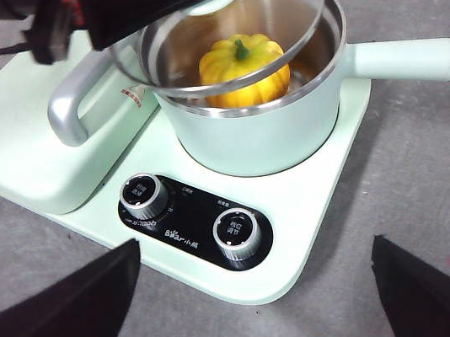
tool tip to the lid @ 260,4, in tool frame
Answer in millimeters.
5 mm to the right, 77 mm up and 246 mm forward in the gripper frame.
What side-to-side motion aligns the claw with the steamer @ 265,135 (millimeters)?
Maybe 7 mm to the right.
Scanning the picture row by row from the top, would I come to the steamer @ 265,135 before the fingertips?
Yes.
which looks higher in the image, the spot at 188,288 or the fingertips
In the image, the fingertips appear higher than the spot at 188,288.
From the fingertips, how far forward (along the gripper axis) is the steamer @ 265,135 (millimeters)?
Still 153 mm.
